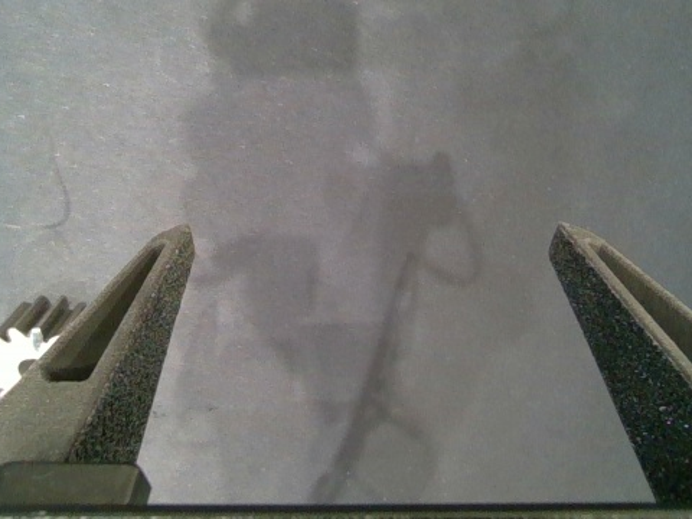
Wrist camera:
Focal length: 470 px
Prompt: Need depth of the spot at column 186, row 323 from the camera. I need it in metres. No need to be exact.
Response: 0.25 metres

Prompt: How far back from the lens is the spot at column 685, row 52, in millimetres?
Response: 225 millimetres

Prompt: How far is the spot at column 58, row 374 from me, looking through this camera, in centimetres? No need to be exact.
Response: 8 centimetres

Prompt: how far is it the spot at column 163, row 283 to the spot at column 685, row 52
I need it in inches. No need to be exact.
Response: 10 inches

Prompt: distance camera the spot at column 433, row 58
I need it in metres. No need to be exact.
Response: 0.21 metres

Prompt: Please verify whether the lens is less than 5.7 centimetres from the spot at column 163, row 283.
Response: no

